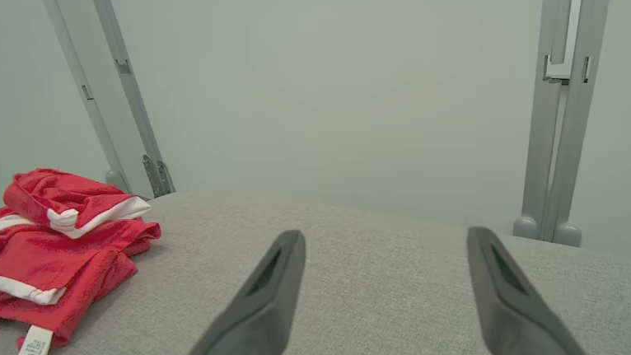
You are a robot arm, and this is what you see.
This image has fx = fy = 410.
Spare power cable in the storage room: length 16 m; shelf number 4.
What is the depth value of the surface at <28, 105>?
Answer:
About 38.5 inches
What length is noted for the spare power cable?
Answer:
16 m
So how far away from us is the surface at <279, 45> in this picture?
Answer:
About 32.3 inches
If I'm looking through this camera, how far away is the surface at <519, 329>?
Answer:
About 2.9 inches
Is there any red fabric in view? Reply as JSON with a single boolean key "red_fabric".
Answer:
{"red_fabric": true}
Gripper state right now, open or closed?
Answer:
Open
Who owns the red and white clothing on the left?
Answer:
The photo can't tell me who owns it.
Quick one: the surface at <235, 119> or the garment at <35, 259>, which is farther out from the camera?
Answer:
The surface at <235, 119>
